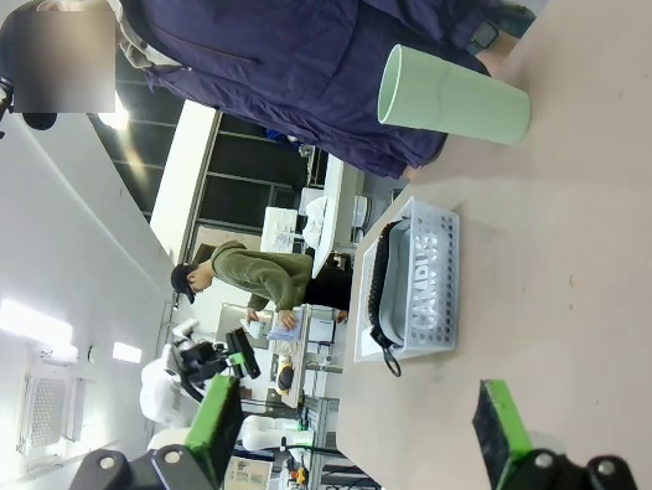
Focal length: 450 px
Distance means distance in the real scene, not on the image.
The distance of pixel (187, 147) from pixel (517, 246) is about 194 inches.
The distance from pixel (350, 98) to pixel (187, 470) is 25 inches.
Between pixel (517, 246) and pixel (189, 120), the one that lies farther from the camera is pixel (189, 120).
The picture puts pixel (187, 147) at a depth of 193 inches.
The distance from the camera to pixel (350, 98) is 26 inches.
